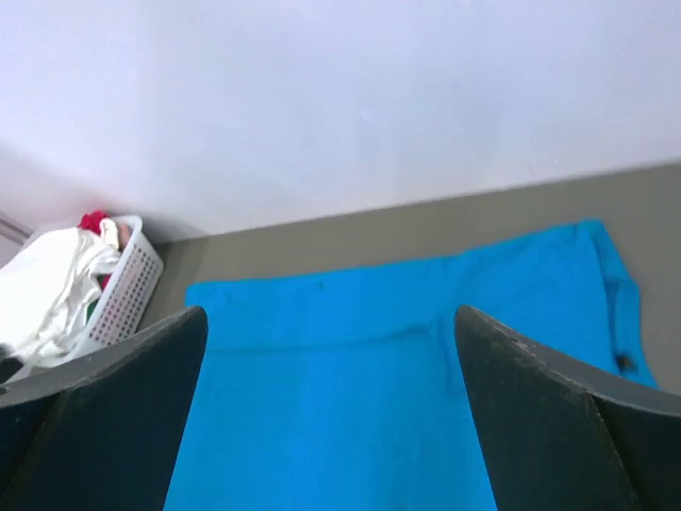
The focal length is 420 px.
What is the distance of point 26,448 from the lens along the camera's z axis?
0.062m

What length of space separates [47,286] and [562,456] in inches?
29.69

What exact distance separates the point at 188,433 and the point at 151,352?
50.9cm

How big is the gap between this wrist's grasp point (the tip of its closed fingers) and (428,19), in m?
0.332

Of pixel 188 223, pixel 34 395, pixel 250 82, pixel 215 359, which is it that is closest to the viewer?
pixel 34 395

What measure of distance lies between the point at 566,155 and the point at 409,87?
0.207 metres

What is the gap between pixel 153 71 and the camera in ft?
1.500

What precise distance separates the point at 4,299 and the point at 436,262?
2.209ft

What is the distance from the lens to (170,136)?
54.3 cm

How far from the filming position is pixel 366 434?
1.472 ft

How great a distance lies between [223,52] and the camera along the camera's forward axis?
1.393ft

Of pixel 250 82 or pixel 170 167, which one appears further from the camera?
pixel 170 167

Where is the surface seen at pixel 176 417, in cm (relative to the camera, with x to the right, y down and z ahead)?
(-4.8, 4.6, 12.0)

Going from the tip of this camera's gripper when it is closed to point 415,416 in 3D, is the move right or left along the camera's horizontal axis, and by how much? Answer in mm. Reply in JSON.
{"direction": "right", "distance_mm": 83}

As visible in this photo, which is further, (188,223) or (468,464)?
(188,223)

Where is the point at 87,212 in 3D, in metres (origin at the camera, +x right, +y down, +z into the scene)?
(-0.456, -0.084, 0.746)

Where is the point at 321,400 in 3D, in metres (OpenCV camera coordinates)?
(-0.022, 0.167, 0.490)

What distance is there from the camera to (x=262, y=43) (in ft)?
1.348

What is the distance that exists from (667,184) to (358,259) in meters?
0.369

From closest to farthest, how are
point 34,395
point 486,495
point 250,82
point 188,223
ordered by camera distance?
point 34,395
point 486,495
point 250,82
point 188,223

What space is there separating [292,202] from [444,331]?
0.992ft

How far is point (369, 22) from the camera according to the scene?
37.9 cm

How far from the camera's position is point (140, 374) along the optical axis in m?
0.098

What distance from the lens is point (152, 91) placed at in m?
0.482

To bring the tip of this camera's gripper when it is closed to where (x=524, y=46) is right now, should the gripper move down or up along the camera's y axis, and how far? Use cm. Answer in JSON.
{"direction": "up", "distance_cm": 21.6}

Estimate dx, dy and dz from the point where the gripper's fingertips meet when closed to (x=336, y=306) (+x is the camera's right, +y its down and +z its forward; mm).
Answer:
(-1, 41, 397)
